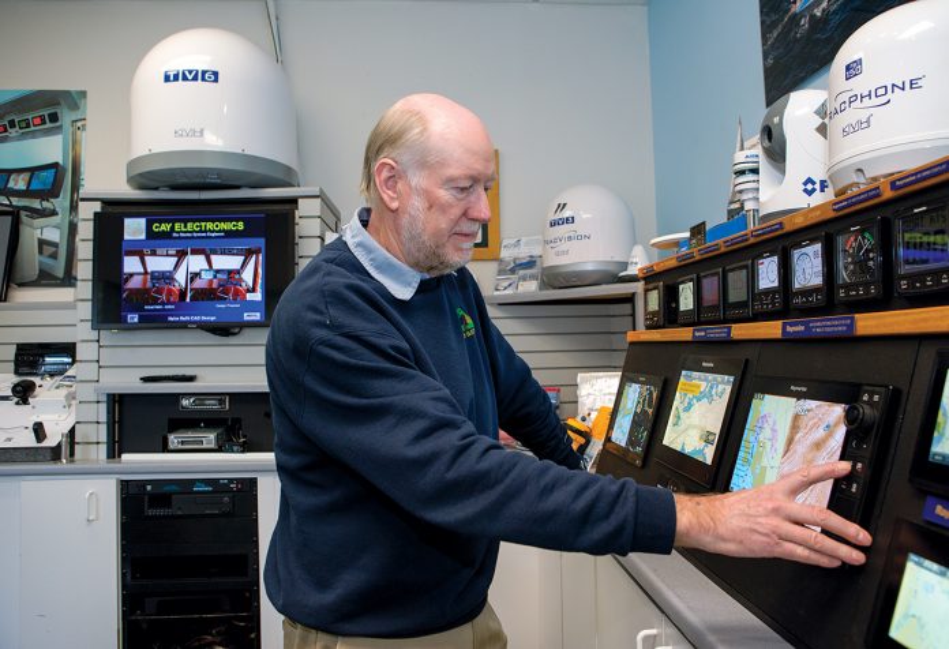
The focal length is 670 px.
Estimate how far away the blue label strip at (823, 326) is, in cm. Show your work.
Endpoints: (781, 329), (855, 325)
Real size ≈ 10.8 cm
Apparent size = √((855 - 781)² + (329 - 325)²) = 74 px
Distance = focal length × real size / apparent size = 670 × 10.8 / 74 = 97.8 cm
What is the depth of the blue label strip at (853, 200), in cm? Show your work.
Endpoints: (831, 207), (881, 188)
Real size ≈ 7.2 cm
Apparent size = √((881 - 831)² + (207 - 188)²) = 53 px
Distance = focal length × real size / apparent size = 670 × 7.2 / 53 = 91.0 cm
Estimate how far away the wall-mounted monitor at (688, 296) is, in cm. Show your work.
Endpoints: (686, 277), (686, 325)
Real size ≈ 10.4 cm
Apparent size = 325 - 277 = 48 px
Distance = focal length × real size / apparent size = 670 × 10.4 / 48 = 145.2 cm
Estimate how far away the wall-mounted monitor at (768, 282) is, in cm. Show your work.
Endpoints: (768, 251), (767, 314)
Real size ≈ 10.7 cm
Apparent size = √((768 - 767)² + (314 - 251)²) = 63 px
Distance = focal length × real size / apparent size = 670 × 10.7 / 63 = 113.8 cm
